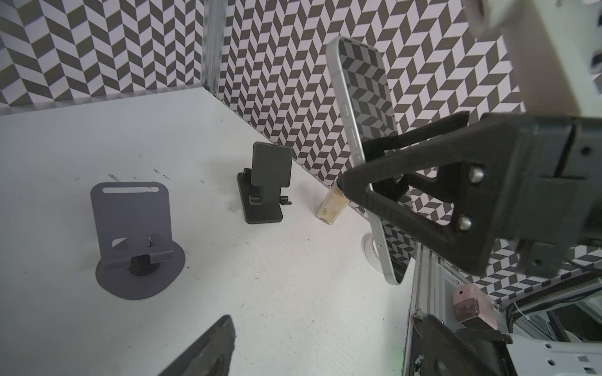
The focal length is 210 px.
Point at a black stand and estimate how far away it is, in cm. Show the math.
Pixel: (262, 180)
Edge pixels: (264, 143), (264, 223)
Span in the image = 223 - 143 = 80 px
Real span ~ 13.8 cm
Distance = focal length * real span / span in the image = 210 * 13.8 / 80 = 36.2 cm
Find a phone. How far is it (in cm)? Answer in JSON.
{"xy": [354, 60], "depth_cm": 12.5}
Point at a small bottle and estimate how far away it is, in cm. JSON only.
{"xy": [335, 202], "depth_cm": 43.0}
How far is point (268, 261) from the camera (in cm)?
35.5
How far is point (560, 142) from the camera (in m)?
0.076
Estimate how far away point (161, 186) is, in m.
0.225
